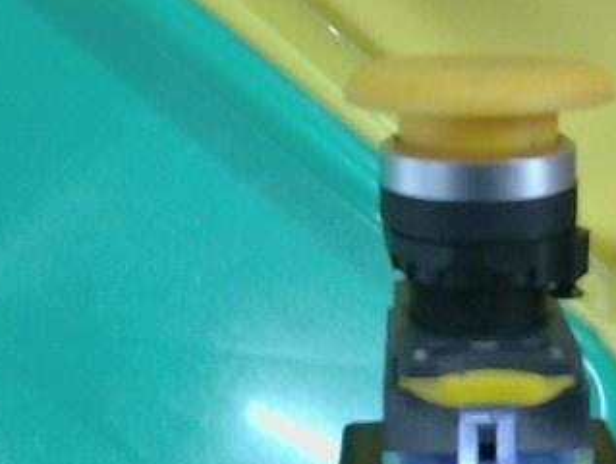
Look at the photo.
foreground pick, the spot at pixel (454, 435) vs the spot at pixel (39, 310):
The spot at pixel (454, 435).
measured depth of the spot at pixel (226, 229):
27.9 cm.
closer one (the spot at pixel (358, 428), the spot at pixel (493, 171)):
The spot at pixel (493, 171).
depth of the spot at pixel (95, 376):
29.4 cm.
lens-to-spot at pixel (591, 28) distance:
25.8 cm.
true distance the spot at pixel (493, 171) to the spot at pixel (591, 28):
16.4 cm.
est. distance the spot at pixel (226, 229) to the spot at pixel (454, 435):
16.8 cm.
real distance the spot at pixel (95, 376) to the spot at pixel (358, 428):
16.4 cm.
